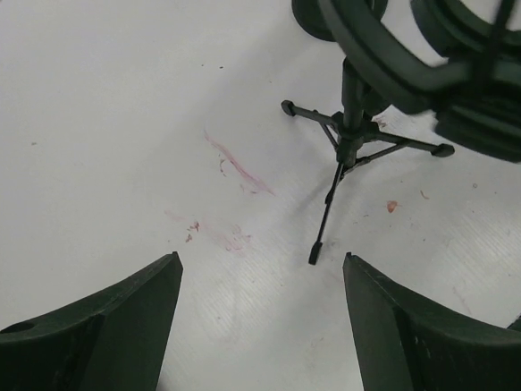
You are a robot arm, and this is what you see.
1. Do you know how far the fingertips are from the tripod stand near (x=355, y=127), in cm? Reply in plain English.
The distance separating the tripod stand near (x=355, y=127) from the fingertips is 16.6 cm.
